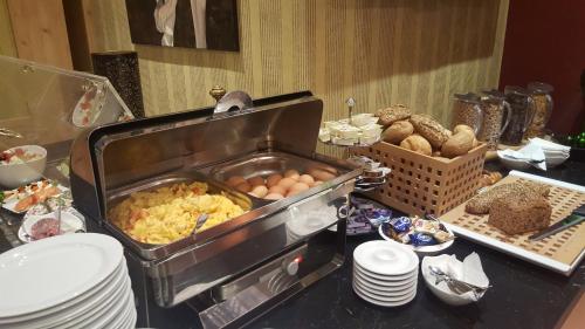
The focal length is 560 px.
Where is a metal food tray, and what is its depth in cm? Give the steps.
Pixel: (169, 182)
Opposite edges: (105, 224), (261, 201)
Size in the image = √((261 - 105)² + (224 - 201)²) = 158 px
Physical size ≈ 34.6 cm
Depth = focal length · physical size / size in the image = 560 · 34.6 / 158 = 122.6 cm
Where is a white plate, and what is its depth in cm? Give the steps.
Pixel: (421, 247)
Opposite edges: (380, 235), (449, 246)
Size in the image = √((449 - 380)² + (246 - 235)²) = 70 px
Physical size ≈ 16.7 cm
Depth = focal length · physical size / size in the image = 560 · 16.7 / 70 = 133.6 cm
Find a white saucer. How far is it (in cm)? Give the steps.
Pixel: (387, 276)
Opposite edges: (353, 266), (417, 276)
Size in the image = √((417 - 353)² + (276 - 266)²) = 65 px
Physical size ≈ 13.2 cm
Depth = focal length · physical size / size in the image = 560 · 13.2 / 65 = 113.7 cm
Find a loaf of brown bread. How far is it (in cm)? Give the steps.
Pixel: (503, 192)
Opposite edges: (466, 205), (548, 186)
Size in the image = √((548 - 466)² + (205 - 186)²) = 84 px
Physical size ≈ 22.9 cm
Depth = focal length · physical size / size in the image = 560 · 22.9 / 84 = 152.7 cm
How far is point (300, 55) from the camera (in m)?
1.56
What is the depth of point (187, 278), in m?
1.01
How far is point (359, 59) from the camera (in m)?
1.71
